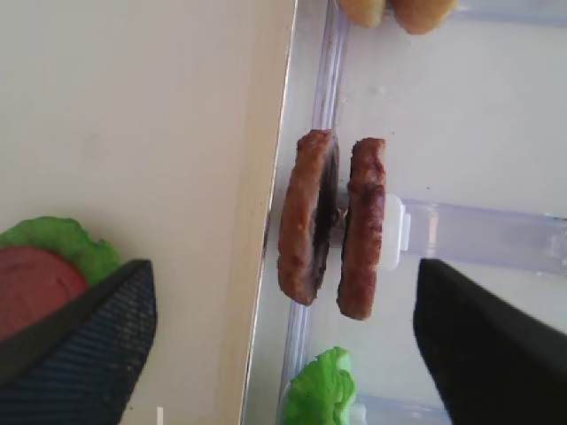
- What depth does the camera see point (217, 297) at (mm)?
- 283 mm
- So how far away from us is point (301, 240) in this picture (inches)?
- 7.2 in
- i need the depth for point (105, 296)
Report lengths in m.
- 0.095 m
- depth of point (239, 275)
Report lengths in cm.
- 28.2 cm
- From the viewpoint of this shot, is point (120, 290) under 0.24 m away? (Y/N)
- Y
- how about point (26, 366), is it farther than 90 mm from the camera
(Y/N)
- N
